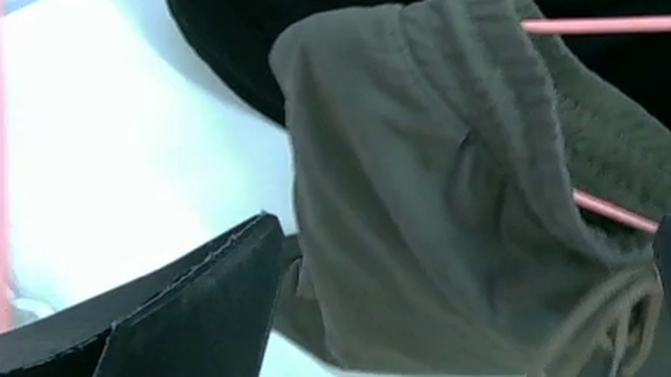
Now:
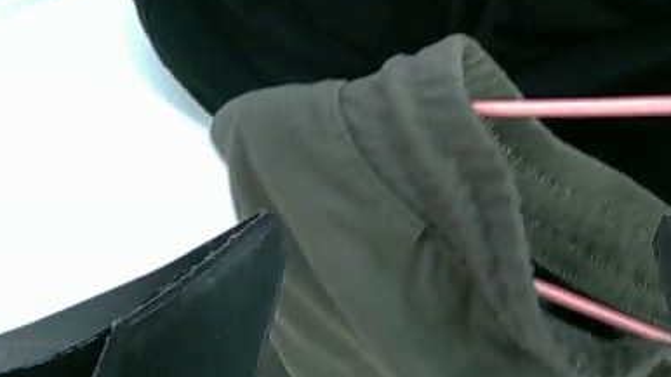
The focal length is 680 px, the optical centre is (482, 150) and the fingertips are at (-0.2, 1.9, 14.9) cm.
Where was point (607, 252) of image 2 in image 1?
[619, 171]
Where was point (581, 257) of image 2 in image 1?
[596, 174]
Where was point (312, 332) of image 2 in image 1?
[348, 247]
